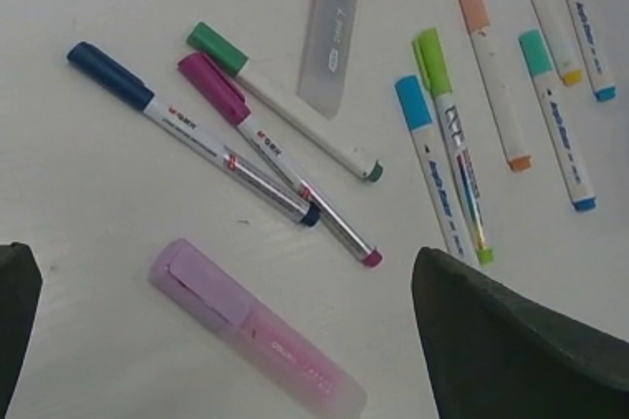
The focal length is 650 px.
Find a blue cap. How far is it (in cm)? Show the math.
Location: (86, 57)
Endpoints: (74, 48), (147, 101)
Apparent size = √((147 − 74)² + (101 − 48)²) = 90 px
Physical size ≈ 4.0 cm
Distance from the camera = focal length × physical size / apparent size = 650 × 4.0 / 90 = 28.9 cm
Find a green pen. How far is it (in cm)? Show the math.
Location: (427, 52)
Endpoints: (423, 32), (485, 264)
Apparent size = √((485 − 423)² + (264 − 32)²) = 240 px
Physical size ≈ 13.9 cm
Distance from the camera = focal length × physical size / apparent size = 650 × 13.9 / 240 = 37.6 cm
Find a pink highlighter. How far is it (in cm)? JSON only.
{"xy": [192, 280], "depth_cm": 27.6}
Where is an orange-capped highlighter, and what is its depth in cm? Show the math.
Location: (325, 60)
Endpoints: (312, 15), (352, 22)
Apparent size = √((352 − 312)² + (22 − 15)²) = 41 px
Physical size ≈ 2.3 cm
Distance from the camera = focal length × physical size / apparent size = 650 × 2.3 / 41 = 36.5 cm
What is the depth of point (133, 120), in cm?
30.1
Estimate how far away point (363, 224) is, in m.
0.34
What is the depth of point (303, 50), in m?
0.35
